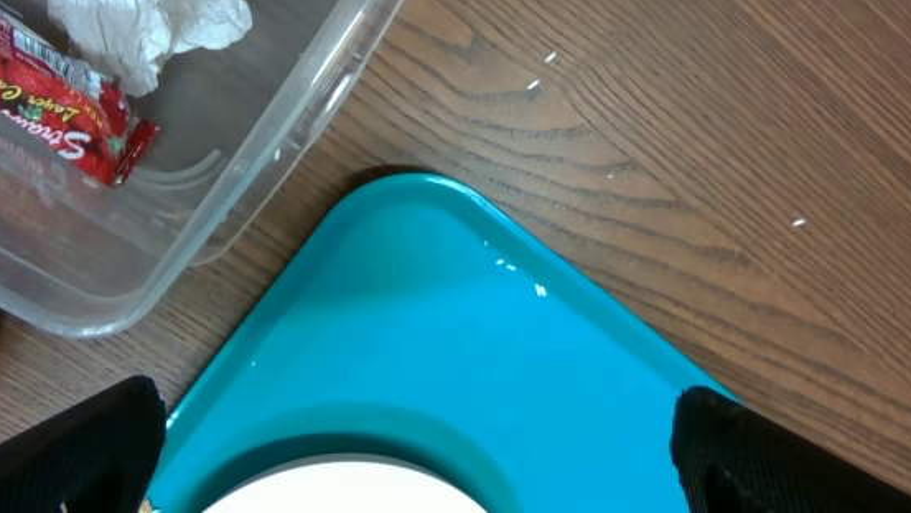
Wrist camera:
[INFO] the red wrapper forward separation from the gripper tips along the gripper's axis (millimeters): 121
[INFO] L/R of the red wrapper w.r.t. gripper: left
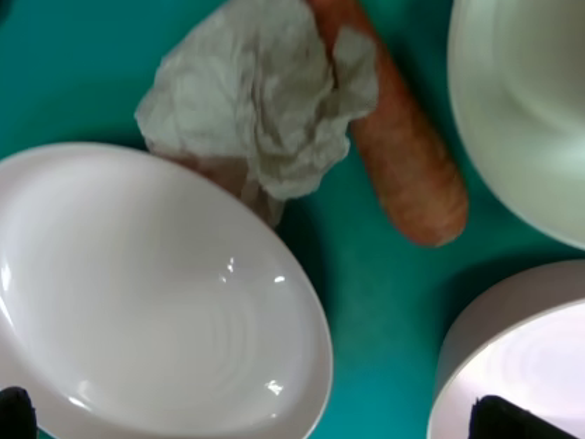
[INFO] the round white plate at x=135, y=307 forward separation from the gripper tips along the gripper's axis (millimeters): 116
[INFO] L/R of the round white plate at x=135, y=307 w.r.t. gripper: left
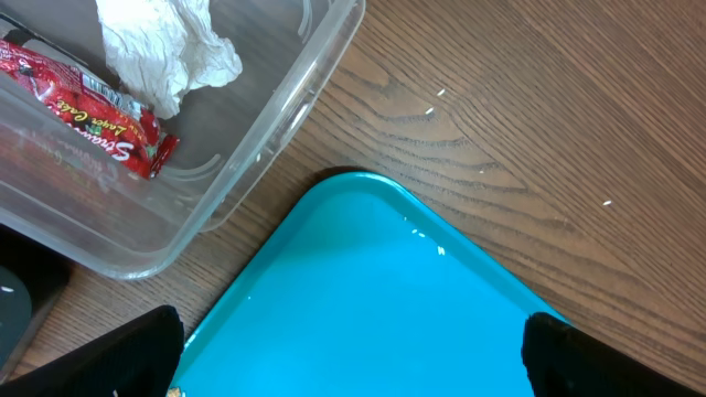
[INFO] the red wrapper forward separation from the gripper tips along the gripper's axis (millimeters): 121
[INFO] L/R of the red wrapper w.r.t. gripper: left
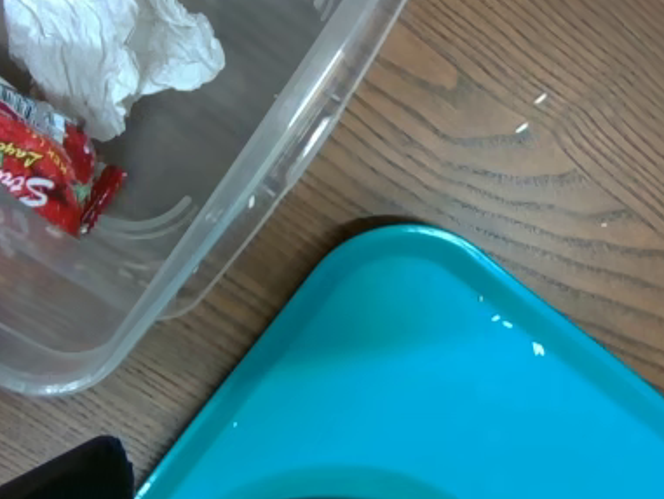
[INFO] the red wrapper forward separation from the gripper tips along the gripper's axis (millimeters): 121
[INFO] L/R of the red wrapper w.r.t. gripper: left
